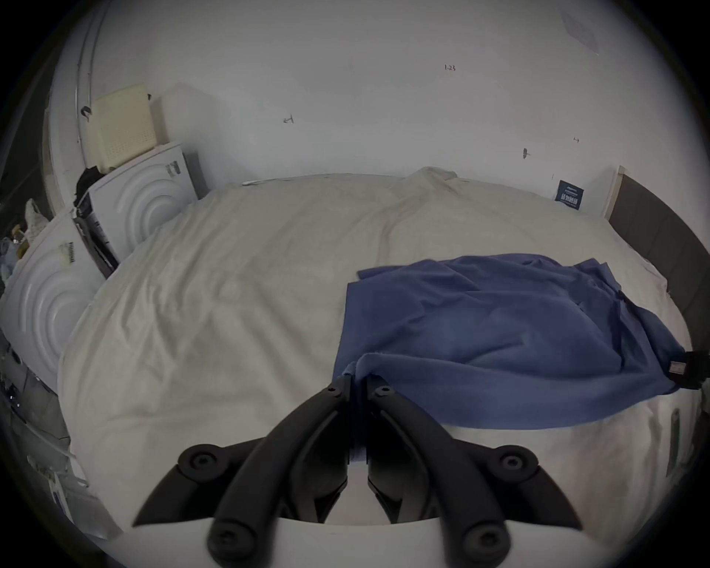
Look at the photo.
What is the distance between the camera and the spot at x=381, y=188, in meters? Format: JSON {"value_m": 0.557}
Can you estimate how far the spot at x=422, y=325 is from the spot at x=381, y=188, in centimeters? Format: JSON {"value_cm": 46.8}
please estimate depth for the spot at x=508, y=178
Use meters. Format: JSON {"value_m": 0.645}
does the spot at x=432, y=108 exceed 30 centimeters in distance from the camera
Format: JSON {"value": true}
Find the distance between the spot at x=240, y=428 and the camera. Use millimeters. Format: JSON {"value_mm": 154}
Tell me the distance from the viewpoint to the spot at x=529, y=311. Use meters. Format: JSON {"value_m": 0.204}
